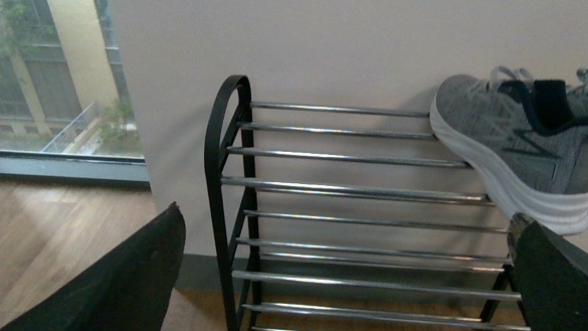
### Camera view: the matching grey knit sneaker located at (536, 155) left or right of the gripper? Format: JSON
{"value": "right"}

### how far is the matching grey knit sneaker located at (536, 155) in front of gripper along the direction its pointing
Report lengths in cm. Format: JSON
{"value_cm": 21.1}

